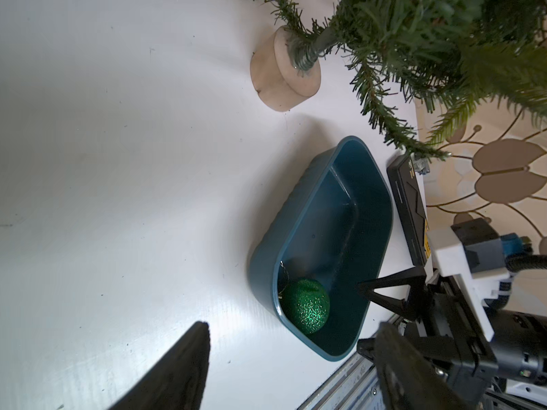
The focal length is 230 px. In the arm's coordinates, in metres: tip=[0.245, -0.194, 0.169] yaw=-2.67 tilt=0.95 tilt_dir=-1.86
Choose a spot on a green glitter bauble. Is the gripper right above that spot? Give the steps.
Green glitter bauble: at (304, 298)
Going straight down, the gripper lands at: (173, 286)
Error right in the picture ≈ 0.120 m
Error up in the picture ≈ -0.020 m
Picture right, in the arm's axes = (cos(yaw), sin(yaw)) = (cos(-2.67), sin(-2.67)) = (-0.891, -0.454)
Picture up, in the arm's axes = (-sin(yaw), cos(yaw)) = (0.454, -0.891)
Move = error right × picture right + error up × picture up = 0.120 × (-0.891, -0.454) + (-0.020) × (0.454, -0.891) = (-0.116, -0.037) m
Goal = tip + move = (0.245, -0.194) + (-0.116, -0.037) = (0.129, -0.231) m
Length of the move = √((-0.116)² + (-0.037)²) = 0.122 m
Lined up (within 0.02 m)? 0.122 ≥ 0.02, so no
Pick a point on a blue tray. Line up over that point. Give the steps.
Blue tray: at (327, 235)
Going straight down, the gripper lands at: (173, 286)
Error right in the picture ≈ 0.211 m
Error up in the picture ≈ 0.046 m
Picture right, in the arm's axes = (cos(yaw), sin(yaw)) = (cos(-2.67), sin(-2.67)) = (-0.891, -0.454)
Picture up, in the arm's axes = (-sin(yaw), cos(yaw)) = (0.454, -0.891)
Move = error right × picture right + error up × picture up = 0.211 × (-0.891, -0.454) + 0.046 × (0.454, -0.891) = (-0.167, -0.137) m
Goal = tip + move = (0.245, -0.194) + (-0.167, -0.137) = (0.078, -0.331) m
Length of the move = √((-0.167)² + (-0.137)²) = 0.216 m
Already lined up (within 0.02 m)? 0.216 ≥ 0.02, so no
